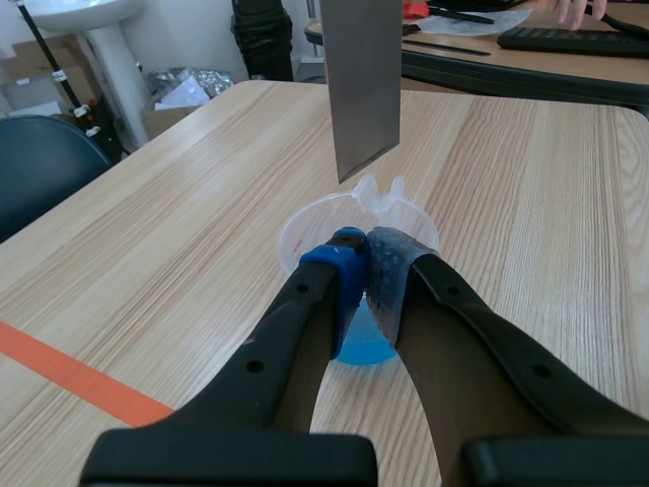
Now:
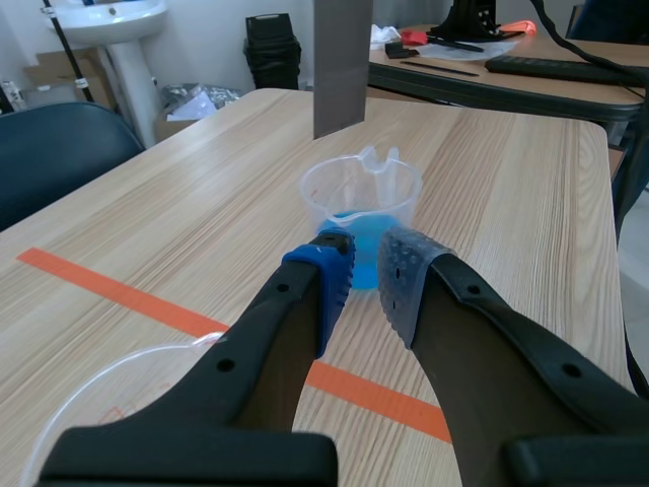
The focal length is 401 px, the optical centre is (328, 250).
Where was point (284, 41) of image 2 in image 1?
[273, 15]
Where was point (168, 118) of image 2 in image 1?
[156, 106]
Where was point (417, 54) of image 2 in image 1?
[418, 30]
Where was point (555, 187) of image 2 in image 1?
[594, 200]
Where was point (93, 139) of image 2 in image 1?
[50, 159]
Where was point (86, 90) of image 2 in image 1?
[65, 83]
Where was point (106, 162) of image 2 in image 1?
[68, 185]
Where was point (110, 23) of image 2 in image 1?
[85, 7]
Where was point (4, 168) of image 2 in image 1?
out of view
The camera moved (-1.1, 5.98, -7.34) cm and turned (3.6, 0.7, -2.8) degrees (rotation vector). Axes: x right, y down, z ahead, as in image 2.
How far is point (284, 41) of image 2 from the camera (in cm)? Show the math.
Match in image 1: (273, 15)
Lens distortion: small
With the camera's turn undone = (273, 15) rotated by (-3.6, -0.7, 2.8) degrees = (281, 45)
Disparity in y = 45 - 41 = 4 px, too small to triangulate
Depth ≈ 231.0 cm
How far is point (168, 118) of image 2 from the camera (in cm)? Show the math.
Match in image 1: (156, 106)
Lens distortion: small
With the camera's turn undone = (156, 106) rotated by (-3.6, -0.7, 2.8) degrees = (160, 125)
Disparity in x = 160 - 168 = -8 px, too small to triangulate
Depth ≈ 216.9 cm
